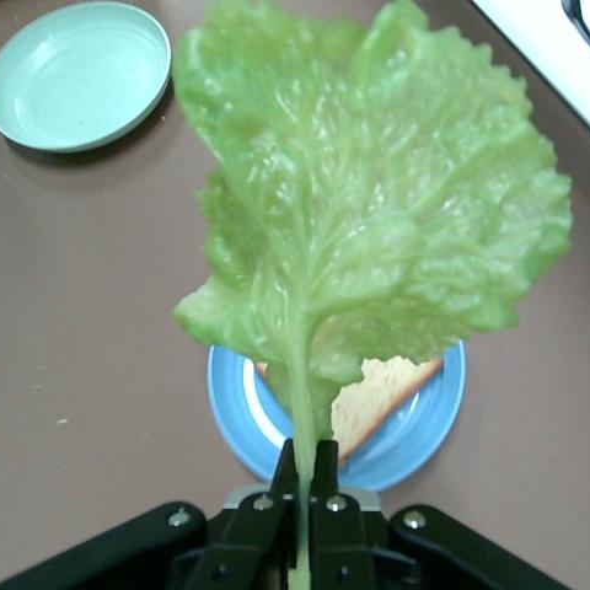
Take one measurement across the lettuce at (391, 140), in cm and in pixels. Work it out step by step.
Physical size: about 9.6 cm
Edges: (211, 274), (493, 66)
Size in pixels = sqrt((493 - 211)^2 + (274 - 66)^2) = 350 px
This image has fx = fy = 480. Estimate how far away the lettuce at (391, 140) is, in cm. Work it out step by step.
Depth = focal length * physical size / size in pixels = 480 * 9.6 / 350 = 13.2 cm
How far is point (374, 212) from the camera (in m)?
0.121
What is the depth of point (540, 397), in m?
0.368
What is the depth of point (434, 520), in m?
0.109
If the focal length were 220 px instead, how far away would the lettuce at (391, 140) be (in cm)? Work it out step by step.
Depth = focal length * physical size / size in pixels = 220 * 9.6 / 350 = 6.0 cm
